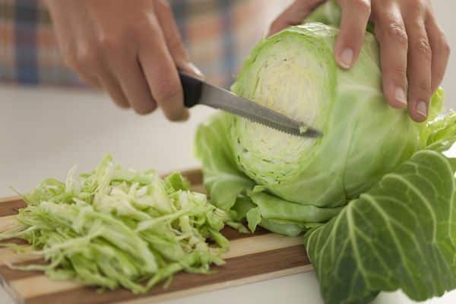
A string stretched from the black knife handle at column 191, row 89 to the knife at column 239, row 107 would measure five centimetres.
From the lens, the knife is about seventy-six centimetres away.
